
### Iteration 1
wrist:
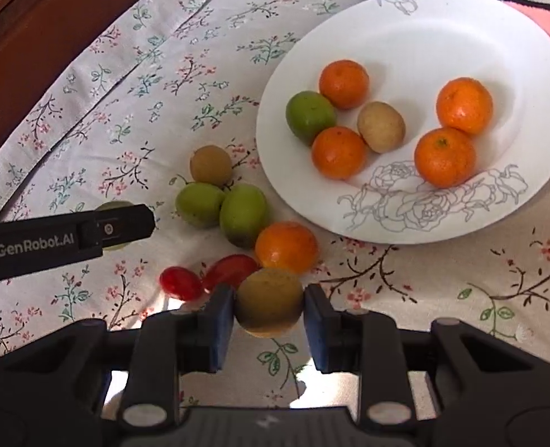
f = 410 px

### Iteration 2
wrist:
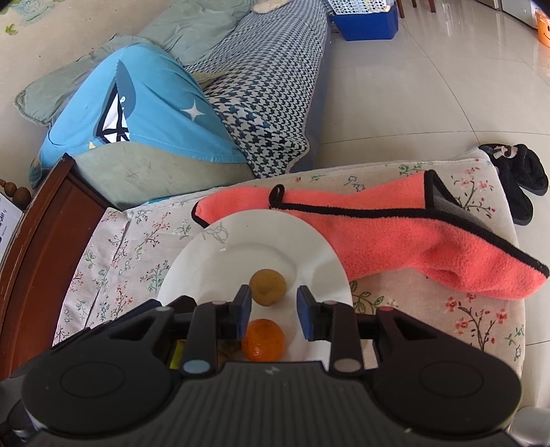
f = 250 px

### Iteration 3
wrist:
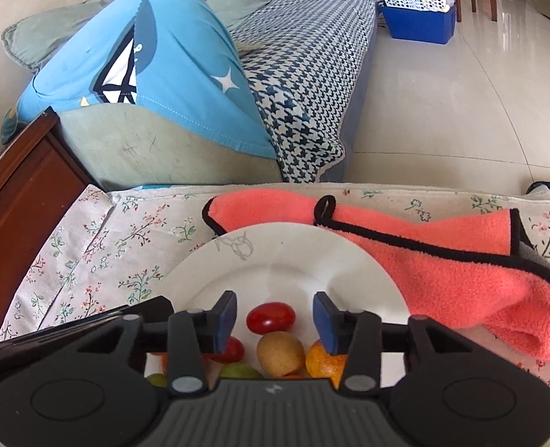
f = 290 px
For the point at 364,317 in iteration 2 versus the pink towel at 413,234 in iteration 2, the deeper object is the pink towel at 413,234 in iteration 2.
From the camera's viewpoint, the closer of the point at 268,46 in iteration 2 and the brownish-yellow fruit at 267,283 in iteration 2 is the brownish-yellow fruit at 267,283 in iteration 2.
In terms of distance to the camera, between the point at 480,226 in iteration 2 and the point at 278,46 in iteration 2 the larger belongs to the point at 278,46 in iteration 2.
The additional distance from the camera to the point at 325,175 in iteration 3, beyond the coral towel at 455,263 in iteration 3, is 34.1 centimetres.
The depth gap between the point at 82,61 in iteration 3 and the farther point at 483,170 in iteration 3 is 36.4 centimetres.
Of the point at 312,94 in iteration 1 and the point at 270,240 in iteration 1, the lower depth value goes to the point at 270,240 in iteration 1.
